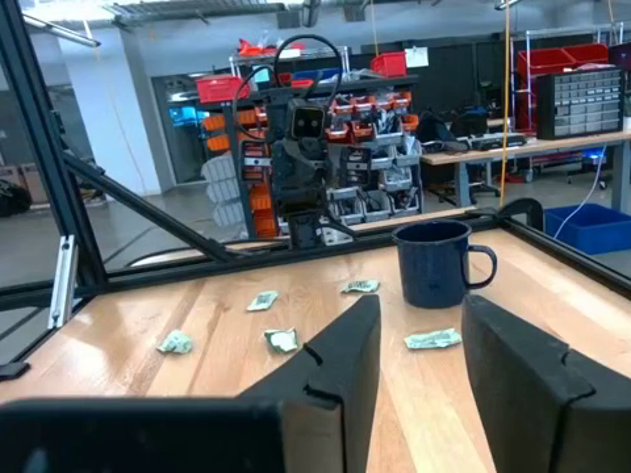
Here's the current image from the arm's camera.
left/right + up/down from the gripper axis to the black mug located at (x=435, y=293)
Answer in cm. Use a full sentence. To center the black mug located at (x=435, y=293) on the tool axis, the gripper moves 5.9cm right and 18.8cm down.
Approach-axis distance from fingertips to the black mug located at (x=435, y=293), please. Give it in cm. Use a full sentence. Ignoring sideways offset, the black mug located at (x=435, y=293) is ahead of the fingertips along the tool axis by 36.5cm.
